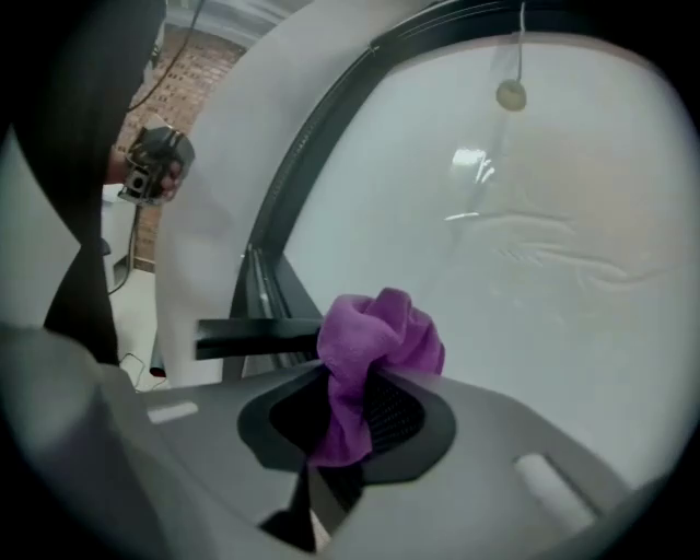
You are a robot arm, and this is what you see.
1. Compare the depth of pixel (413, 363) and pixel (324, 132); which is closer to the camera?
Pixel (413, 363).
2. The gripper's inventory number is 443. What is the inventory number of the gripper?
443
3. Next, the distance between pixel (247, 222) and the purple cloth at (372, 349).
53.4 centimetres.
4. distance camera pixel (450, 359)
13.5 centimetres.
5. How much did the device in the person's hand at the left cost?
The photo doesn't show what that device cost.
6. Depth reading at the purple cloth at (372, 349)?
8.9 centimetres.
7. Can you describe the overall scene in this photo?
A fisheye view from a gripper shows a purple cloth held between its dark fingers, above or beside a large, shiny white surface with a dark frame. At the left, a person in dark clothing holds a small device, with a brick-patterned area behind them. A small round object hangs from a cord near the top right.
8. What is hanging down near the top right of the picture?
A small round yellowish object on a cord
